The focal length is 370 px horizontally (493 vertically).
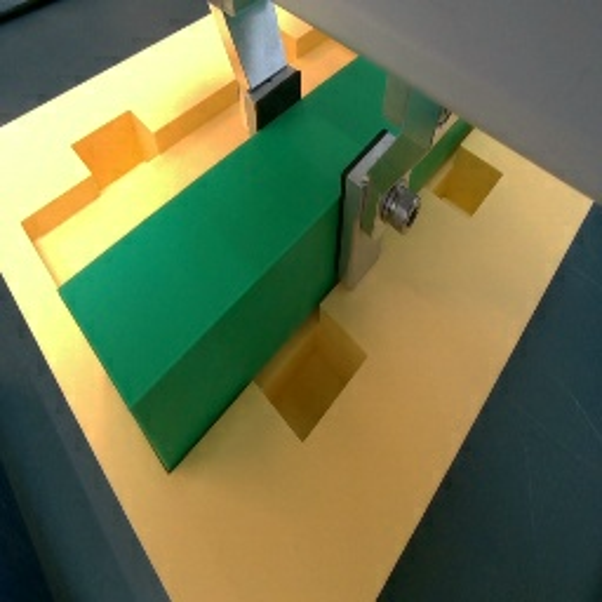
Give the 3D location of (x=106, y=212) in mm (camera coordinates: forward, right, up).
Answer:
(171, -88, 31)

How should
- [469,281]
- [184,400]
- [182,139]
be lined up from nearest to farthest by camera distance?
[184,400]
[469,281]
[182,139]

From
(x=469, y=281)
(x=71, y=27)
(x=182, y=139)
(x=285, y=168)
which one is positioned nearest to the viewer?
(x=285, y=168)

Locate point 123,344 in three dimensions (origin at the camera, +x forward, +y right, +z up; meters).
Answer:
(0.088, -0.041, -0.008)

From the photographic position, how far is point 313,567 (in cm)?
9.6

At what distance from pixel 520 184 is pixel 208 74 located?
0.17m

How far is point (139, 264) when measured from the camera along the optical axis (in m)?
0.10

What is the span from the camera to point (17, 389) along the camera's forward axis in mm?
179

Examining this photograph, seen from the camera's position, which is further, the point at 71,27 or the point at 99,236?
the point at 71,27

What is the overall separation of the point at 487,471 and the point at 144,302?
0.496ft

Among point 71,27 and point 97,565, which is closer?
point 97,565

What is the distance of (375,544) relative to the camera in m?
0.10

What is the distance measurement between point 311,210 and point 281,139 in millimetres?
29

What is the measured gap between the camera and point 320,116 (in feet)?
0.44

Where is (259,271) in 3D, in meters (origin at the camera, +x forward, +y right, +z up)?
(0.099, -0.009, 0.006)

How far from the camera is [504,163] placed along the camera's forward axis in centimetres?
17.3

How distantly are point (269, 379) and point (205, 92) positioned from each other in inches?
5.09

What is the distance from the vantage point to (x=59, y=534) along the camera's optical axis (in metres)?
0.15

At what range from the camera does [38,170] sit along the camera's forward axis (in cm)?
17.0

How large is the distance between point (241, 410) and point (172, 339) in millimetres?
36

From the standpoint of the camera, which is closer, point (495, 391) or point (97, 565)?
point (97, 565)

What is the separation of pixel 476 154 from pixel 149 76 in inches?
7.00

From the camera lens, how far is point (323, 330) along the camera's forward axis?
0.14 meters
